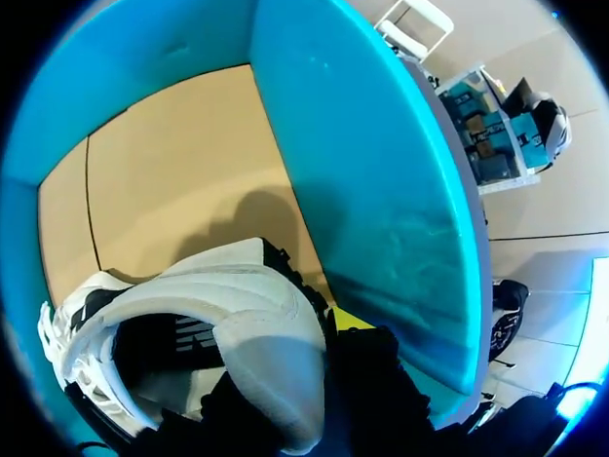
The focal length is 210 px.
(1) In this image, is the box wall at pixel (361, 168) over 5 inches away from the camera? Reply YES or NO.
Solution: NO
(2) how far away is pixel (323, 168) from the camera in this shot
Answer in a sentence.
Solution: The range from the camera to pixel (323, 168) is 4.4 inches.
(3) Pixel (317, 165) and pixel (207, 169): which of them is farther from the lens? Answer in a sentence.
Solution: As for pixel (317, 165) and pixel (207, 169), the farther away is pixel (207, 169).
(4) How much further from the lens than pixel (311, 152) is pixel (323, 291)? Answer in a sentence.
Solution: Pixel (323, 291) is more remote from the camera than pixel (311, 152) by 2.2 inches.
(5) Could you work out the distance between pixel (317, 165) and the box wall at pixel (361, 168)? Answer in a sentence.
Solution: The straight-line distance between pixel (317, 165) and the box wall at pixel (361, 168) is 1.6 inches.
